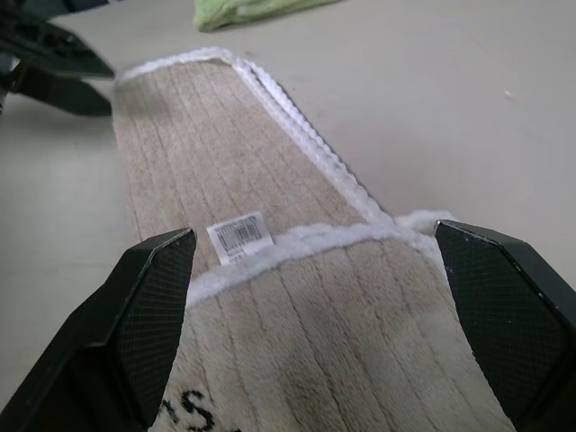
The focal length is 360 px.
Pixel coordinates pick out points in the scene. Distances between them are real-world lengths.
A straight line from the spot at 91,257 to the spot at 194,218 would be 0.057 metres long.
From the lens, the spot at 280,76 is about 0.267 metres away.
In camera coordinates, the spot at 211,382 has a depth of 0.119 metres.
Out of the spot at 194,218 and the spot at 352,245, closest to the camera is the spot at 352,245.
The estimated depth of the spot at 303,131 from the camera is 0.217 metres.
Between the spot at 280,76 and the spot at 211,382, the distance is 0.221 metres.
